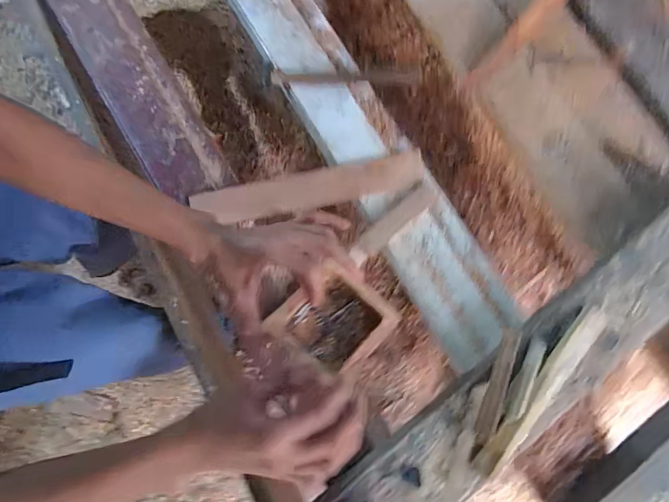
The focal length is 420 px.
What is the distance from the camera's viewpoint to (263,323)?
41.0 centimetres

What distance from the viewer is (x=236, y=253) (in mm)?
410

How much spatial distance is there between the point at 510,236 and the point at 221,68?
1.004 meters

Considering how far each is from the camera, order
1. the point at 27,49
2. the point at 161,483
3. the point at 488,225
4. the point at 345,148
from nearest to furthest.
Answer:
the point at 161,483 < the point at 345,148 < the point at 488,225 < the point at 27,49

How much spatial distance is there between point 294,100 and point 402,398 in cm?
75.9

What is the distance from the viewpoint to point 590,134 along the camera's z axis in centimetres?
70.3

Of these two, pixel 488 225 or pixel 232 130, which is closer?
pixel 488 225

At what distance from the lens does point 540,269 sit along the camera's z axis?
3.565 ft

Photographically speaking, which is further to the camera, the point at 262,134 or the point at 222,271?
the point at 262,134

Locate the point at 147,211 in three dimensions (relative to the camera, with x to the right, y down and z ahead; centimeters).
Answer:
(-18.1, -3.9, 42.2)

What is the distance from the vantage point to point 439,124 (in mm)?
1140

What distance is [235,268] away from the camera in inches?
16.12

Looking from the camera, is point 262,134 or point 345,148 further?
point 262,134

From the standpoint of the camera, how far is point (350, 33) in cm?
117.8

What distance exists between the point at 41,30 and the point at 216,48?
0.734 m

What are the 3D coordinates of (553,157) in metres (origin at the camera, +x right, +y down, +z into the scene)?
(0.393, -0.167, 0.715)

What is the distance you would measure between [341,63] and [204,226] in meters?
0.493

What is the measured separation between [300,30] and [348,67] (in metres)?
0.113

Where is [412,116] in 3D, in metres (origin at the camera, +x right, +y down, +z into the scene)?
(0.225, -0.385, 1.179)

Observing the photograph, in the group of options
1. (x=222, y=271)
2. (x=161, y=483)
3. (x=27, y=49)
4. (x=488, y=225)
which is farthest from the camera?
(x=27, y=49)

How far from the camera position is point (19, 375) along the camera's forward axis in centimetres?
52.8

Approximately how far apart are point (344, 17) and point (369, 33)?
0.087 m

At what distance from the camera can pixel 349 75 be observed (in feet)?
2.484
